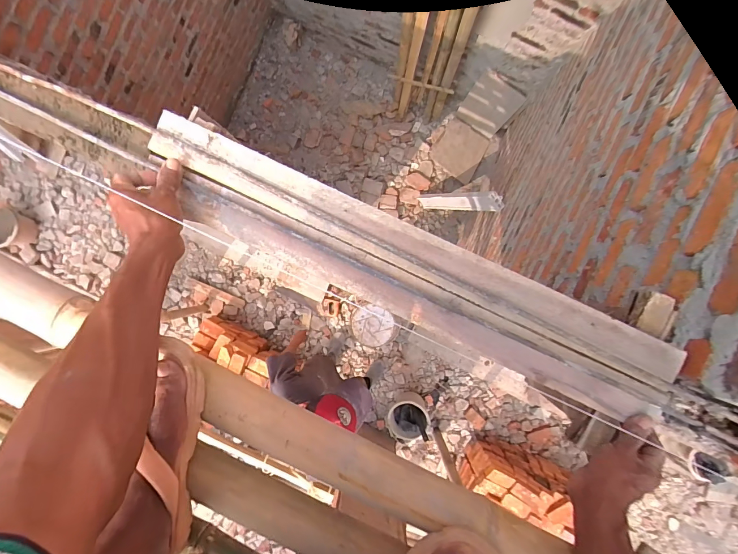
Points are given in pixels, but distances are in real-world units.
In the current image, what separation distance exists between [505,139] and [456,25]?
854mm

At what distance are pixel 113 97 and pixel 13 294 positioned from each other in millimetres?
1542

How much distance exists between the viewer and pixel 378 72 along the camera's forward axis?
2326 millimetres

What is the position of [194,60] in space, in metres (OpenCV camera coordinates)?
(-0.928, -1.151, 1.902)

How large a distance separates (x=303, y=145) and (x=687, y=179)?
217.6 centimetres

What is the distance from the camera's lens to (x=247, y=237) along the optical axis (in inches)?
19.13

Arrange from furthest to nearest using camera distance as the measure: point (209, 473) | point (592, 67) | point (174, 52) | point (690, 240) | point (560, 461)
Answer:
point (560, 461) → point (174, 52) → point (592, 67) → point (690, 240) → point (209, 473)

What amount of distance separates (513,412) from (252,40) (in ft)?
9.571

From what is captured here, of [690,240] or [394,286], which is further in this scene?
[690,240]

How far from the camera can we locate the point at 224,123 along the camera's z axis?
2.448 metres

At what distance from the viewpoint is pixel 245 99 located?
2440 mm

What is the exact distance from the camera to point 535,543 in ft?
1.299

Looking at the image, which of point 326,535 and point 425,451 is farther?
point 425,451

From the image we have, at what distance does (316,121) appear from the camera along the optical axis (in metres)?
2.400

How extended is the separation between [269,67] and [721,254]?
2643 millimetres

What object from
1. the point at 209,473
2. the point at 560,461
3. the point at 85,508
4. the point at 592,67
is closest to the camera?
the point at 85,508

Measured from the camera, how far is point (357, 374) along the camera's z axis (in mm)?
2367

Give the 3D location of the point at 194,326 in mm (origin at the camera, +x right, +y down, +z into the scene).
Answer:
(-1180, 335, 2412)

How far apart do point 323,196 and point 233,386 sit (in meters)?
0.260

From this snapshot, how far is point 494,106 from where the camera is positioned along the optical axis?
2.159 meters

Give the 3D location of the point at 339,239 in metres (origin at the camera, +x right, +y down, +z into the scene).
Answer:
(-0.039, -0.049, 0.475)

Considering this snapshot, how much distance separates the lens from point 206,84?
6.760ft

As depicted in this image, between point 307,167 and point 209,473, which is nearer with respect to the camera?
point 209,473
